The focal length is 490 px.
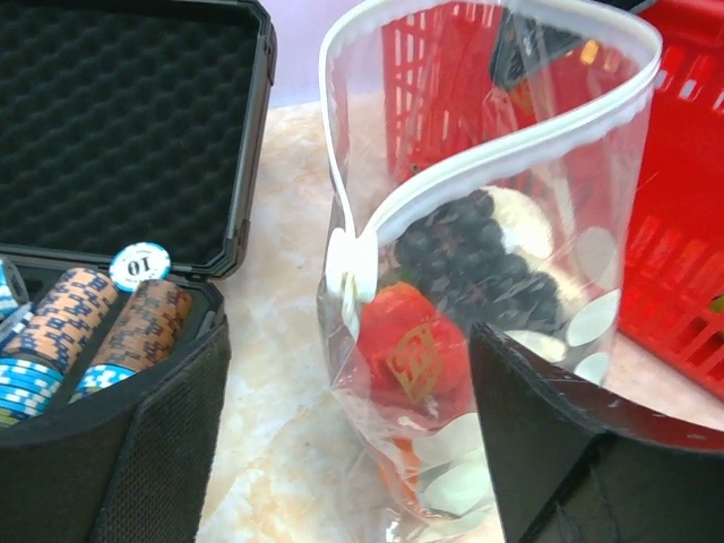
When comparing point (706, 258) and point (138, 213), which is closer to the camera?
point (706, 258)

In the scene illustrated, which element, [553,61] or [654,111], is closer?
[553,61]

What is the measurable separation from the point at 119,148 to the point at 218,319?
0.165 meters

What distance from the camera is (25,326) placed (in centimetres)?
27.4

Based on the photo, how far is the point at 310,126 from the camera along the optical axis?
2.039 ft

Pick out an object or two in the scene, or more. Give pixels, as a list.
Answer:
- stiffer zipper (498, 170)

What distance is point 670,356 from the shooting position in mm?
360

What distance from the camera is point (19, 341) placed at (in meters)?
0.267

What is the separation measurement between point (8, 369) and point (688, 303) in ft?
1.357

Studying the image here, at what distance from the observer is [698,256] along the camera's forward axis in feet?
1.010

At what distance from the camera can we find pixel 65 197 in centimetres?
36.7

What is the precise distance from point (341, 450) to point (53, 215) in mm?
276

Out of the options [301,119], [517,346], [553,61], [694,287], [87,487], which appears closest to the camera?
[87,487]

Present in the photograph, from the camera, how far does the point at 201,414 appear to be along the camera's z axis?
0.116 meters

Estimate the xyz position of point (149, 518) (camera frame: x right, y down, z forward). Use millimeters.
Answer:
(-39, 46, 89)

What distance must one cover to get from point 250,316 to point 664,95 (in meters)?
0.311

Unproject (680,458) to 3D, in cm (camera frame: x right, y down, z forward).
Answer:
(3.6, 2.1, 5.6)

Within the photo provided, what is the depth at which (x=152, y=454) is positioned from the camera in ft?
0.289
